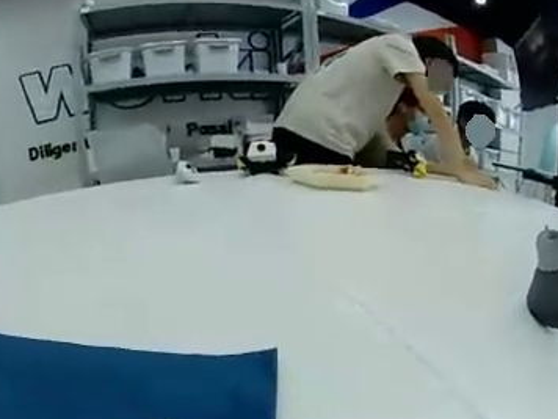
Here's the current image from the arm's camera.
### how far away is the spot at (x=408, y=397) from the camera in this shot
approx. 13.4 centimeters

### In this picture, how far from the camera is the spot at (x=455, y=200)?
approx. 68.4 centimeters

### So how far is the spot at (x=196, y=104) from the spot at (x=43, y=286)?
approx. 250.6 centimeters

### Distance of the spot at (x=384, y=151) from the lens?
approx. 126.3 centimeters

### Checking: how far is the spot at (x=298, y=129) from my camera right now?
approx. 117.0 centimeters

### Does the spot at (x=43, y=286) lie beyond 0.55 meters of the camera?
no

